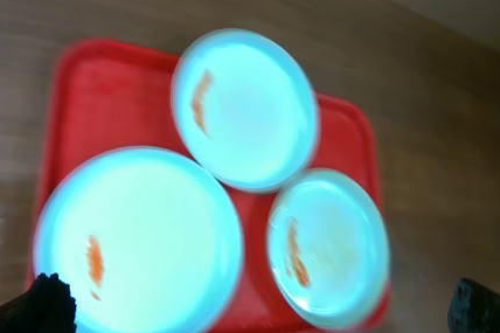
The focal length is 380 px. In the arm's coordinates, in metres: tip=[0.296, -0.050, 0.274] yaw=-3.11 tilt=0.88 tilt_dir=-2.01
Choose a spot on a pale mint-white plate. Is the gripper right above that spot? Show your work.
Pale mint-white plate: pixel (139, 207)
Going straight down, the gripper lands at: (102, 286)
Offset right in the image ≈ 0.023 m
Offset up in the image ≈ 0.073 m
Image right, in the arm's axes = (cos(yaw), sin(yaw)) = (cos(-3.11), sin(-3.11)) = (-1.000, -0.032)
Image up, in the arm's axes = (-sin(yaw), cos(yaw)) = (0.032, -1.000)
Move = offset right × image right + offset up × image up = 0.023 × (-1.000, -0.032) + 0.073 × (0.032, -1.000) = (-0.021, -0.074) m
Target = tip + move = (0.296, -0.050) + (-0.021, -0.074) = (0.275, -0.124) m
Distance to move = √((-0.021)² + (-0.074)²) = 0.077 m
Lined up (within 0.02 m)? 0.077 ≥ 0.02, so no
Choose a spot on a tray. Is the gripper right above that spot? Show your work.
Tray: pixel (111, 112)
Going straight down, the gripper lands at: (102, 286)
Offset right in the image ≈ -0.013 m (measured parallel to the ground, though from here the point appears right of the landing spot)
Offset up in the image ≈ 0.164 m
Image right, in the arm's axes = (cos(yaw), sin(yaw)) = (cos(-3.11), sin(-3.11)) = (-1.000, -0.032)
Image up, in the arm's axes = (-sin(yaw), cos(yaw)) = (0.032, -1.000)
Move = offset right × image right + offset up × image up = -0.013 × (-1.000, -0.032) + 0.164 × (0.032, -1.000) = (0.018, -0.164) m
Target = tip + move = (0.296, -0.050) + (0.018, -0.164) = (0.314, -0.214) m
Distance to move = √(0.018² + (-0.164)²) = 0.165 m
Lined up (within 0.02 m)? 0.165 ≥ 0.02, so no
